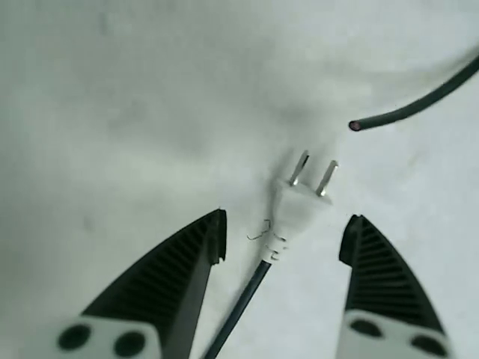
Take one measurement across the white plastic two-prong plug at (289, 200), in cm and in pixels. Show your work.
True span ~ 2.3 cm
Opposite edges: (275, 187), (311, 222)
Apparent span = sqrt((311 - 275)**2 + (222 - 187)**2) = 50 px
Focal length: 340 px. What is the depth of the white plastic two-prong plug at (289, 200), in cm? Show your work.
Depth = focal length * true span / apparent span = 340 * 2.3 / 50 = 15.6 cm
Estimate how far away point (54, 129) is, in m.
0.14
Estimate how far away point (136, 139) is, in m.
0.14
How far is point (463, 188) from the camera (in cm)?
15.3
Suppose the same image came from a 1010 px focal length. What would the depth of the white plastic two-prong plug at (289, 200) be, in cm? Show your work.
Depth = focal length * true span / apparent span = 1010 * 2.3 / 50 = 46.5 cm
